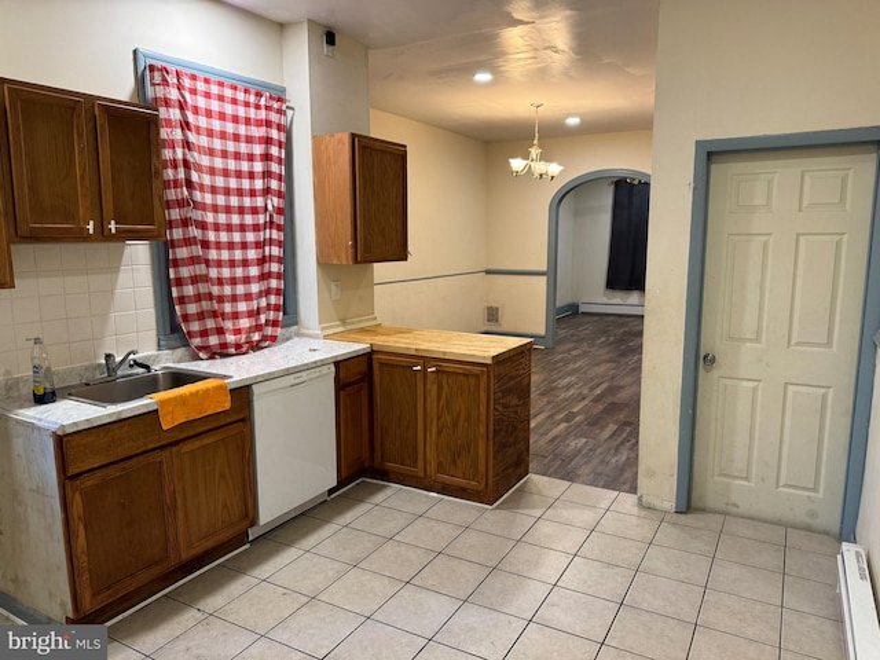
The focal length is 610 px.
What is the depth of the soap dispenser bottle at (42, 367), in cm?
239.3
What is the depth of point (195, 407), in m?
2.535
